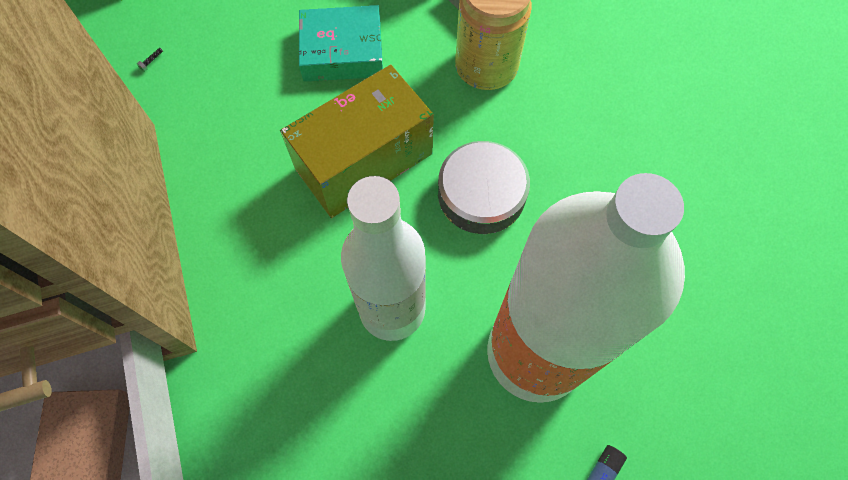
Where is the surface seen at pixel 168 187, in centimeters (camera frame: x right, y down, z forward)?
(-24.9, -5.1, 63.7)

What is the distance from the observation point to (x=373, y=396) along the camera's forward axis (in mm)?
563

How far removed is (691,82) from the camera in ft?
2.233

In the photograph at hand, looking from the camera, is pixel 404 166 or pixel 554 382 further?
pixel 404 166

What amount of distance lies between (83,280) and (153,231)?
0.555 ft

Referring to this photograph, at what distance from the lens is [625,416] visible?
556 millimetres

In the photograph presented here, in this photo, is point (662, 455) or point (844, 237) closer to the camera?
point (662, 455)

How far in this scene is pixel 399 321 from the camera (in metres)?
0.523

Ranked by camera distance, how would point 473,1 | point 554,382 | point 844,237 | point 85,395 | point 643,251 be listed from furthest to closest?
1. point 844,237
2. point 473,1
3. point 85,395
4. point 554,382
5. point 643,251

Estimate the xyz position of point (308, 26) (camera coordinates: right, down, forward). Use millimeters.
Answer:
(-119, -220, 673)

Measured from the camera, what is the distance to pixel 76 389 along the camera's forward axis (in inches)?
21.54

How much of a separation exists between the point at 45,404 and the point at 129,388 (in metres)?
0.089

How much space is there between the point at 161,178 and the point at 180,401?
0.214m

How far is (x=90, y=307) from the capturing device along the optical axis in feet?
1.457

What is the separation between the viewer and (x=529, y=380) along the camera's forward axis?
488 millimetres

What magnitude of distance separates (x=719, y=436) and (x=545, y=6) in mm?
469

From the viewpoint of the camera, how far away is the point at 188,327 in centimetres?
57.2
